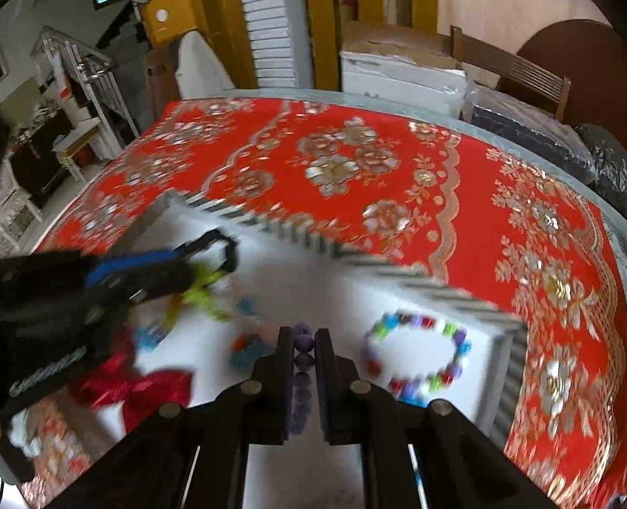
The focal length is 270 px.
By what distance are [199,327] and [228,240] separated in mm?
76

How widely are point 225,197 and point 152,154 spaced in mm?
220

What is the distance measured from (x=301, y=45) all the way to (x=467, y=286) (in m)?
1.079

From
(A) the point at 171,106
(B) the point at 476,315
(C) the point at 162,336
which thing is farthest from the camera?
(A) the point at 171,106

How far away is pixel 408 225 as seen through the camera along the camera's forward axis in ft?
0.754

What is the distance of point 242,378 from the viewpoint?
157 millimetres

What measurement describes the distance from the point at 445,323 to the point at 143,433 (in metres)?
0.186

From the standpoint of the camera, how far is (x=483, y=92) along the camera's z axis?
395mm

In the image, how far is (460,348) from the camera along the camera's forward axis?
15.6 centimetres

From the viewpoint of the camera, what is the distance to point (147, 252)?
131 mm

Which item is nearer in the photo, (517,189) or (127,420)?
(127,420)

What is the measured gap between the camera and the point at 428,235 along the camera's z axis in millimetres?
223

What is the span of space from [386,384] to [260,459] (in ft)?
0.309

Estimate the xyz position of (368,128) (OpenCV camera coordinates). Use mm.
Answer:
(79, -177, 336)

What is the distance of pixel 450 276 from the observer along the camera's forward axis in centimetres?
19.7

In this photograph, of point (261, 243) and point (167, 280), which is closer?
point (167, 280)

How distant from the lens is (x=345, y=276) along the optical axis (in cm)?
19.6

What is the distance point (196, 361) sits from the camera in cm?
16.4

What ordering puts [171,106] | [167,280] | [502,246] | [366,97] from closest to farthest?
[167,280] → [502,246] → [366,97] → [171,106]

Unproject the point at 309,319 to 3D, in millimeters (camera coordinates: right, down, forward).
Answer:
(-3, 45, 180)

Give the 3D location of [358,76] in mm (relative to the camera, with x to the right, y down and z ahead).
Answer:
(97, -370, 451)

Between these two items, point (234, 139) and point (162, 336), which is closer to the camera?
point (162, 336)

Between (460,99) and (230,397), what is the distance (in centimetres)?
55.7
